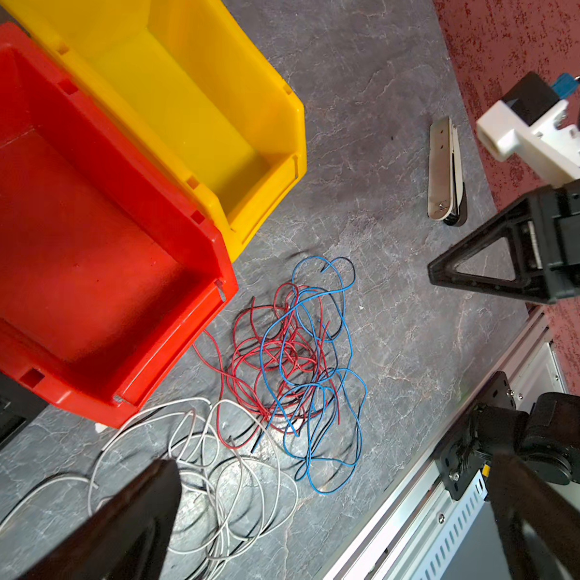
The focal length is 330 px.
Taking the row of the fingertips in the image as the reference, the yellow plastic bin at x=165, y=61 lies above it.
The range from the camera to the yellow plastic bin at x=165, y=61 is 28.3 cm.
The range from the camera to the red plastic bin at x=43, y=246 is 21.9 cm.
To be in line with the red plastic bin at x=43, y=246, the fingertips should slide 19.5 cm to the left.
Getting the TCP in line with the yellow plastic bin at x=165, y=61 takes 14.7 cm to the left and 12.4 cm up.
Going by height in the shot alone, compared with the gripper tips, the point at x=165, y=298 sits higher.
